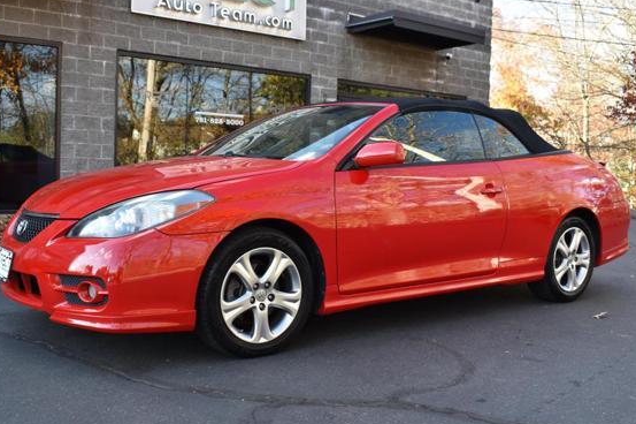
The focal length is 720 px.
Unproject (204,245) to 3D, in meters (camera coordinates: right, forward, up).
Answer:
(-0.60, 3.73, -0.18)

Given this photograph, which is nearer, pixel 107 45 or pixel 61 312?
pixel 61 312

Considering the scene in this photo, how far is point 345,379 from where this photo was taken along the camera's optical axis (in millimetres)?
3731

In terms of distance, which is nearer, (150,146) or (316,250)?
(316,250)

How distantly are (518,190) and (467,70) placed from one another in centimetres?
1143

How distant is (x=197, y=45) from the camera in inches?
446

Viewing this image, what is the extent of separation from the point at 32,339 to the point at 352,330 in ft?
6.58

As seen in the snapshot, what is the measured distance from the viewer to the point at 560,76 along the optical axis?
27.9 meters

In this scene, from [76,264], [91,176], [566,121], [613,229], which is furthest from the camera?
[566,121]

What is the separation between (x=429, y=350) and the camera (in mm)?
4336

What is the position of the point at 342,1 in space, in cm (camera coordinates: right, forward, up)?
(45, 1338, 391)

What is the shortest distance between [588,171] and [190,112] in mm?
7073

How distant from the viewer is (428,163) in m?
4.82

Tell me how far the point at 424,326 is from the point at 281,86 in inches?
333

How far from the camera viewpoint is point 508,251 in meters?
5.26

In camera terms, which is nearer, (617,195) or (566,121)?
(617,195)

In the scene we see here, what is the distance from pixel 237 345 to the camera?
12.8 feet

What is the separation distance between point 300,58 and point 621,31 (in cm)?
1375

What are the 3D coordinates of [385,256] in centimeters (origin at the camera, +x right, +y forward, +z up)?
(42, 446, -28)

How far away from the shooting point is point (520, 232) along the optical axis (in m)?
5.30

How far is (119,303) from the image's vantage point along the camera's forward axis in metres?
3.57

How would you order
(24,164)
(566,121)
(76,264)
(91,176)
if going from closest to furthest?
(76,264) < (91,176) < (24,164) < (566,121)

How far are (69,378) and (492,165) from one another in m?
3.23
